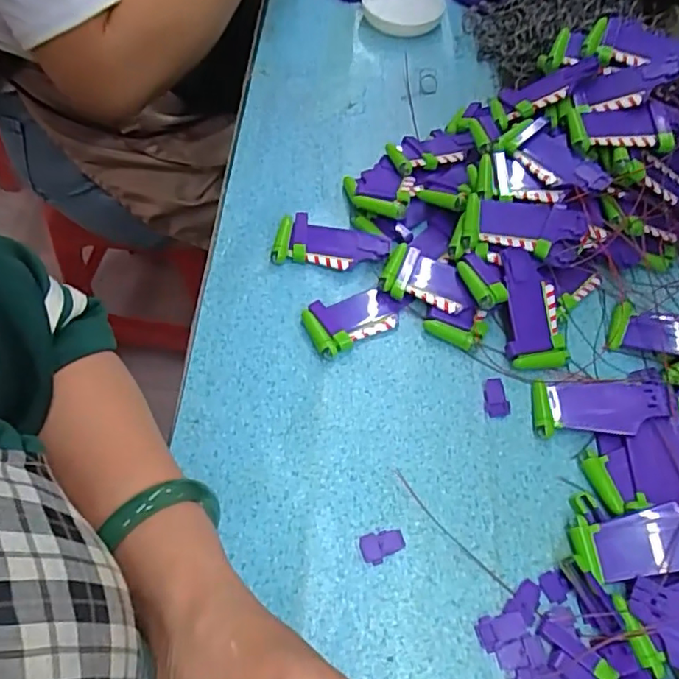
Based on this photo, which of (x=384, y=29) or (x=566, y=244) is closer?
(x=566, y=244)

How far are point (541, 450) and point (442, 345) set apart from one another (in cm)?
9.9

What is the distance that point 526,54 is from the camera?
1.726 ft

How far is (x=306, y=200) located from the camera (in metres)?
0.495

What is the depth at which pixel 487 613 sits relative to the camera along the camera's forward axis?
337mm

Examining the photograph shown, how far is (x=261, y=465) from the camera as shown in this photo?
1.240 feet

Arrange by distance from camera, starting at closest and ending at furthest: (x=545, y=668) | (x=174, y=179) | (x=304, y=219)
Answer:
(x=545, y=668) → (x=304, y=219) → (x=174, y=179)

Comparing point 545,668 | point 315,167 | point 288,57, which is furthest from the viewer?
point 288,57

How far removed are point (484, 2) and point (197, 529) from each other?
598 mm

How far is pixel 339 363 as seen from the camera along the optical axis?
1.373 ft

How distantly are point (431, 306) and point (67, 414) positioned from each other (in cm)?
25.2

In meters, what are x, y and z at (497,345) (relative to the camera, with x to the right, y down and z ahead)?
(0.117, 0.004, 0.426)

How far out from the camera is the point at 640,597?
0.329 metres

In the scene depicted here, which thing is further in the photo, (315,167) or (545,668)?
(315,167)

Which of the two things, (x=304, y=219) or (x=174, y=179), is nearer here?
(x=304, y=219)

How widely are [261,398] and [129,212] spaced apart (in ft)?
1.649

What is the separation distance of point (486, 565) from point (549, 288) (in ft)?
0.655

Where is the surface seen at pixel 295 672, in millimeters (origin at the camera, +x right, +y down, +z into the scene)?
(-17, 133, 235)

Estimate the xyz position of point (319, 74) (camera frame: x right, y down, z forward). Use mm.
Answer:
(-20, -278, 596)

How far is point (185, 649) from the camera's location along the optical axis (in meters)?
0.239

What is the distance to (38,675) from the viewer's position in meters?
0.181

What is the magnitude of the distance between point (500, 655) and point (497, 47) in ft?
1.747

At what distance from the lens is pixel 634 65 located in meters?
0.443
